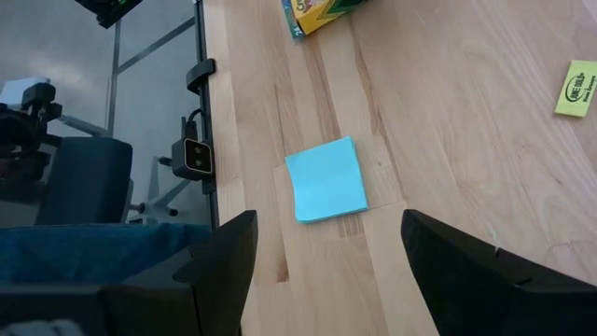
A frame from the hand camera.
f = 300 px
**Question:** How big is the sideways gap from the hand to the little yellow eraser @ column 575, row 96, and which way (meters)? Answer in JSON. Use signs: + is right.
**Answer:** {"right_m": 0.210}

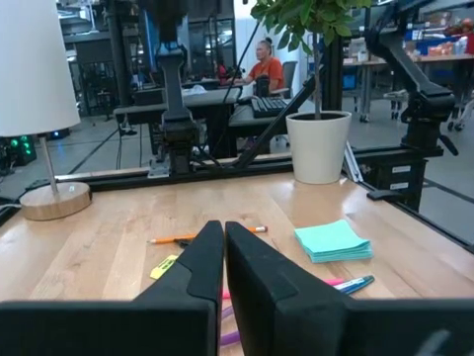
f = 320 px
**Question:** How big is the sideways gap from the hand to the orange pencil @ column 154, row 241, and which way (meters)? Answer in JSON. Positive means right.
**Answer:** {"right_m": -0.075}

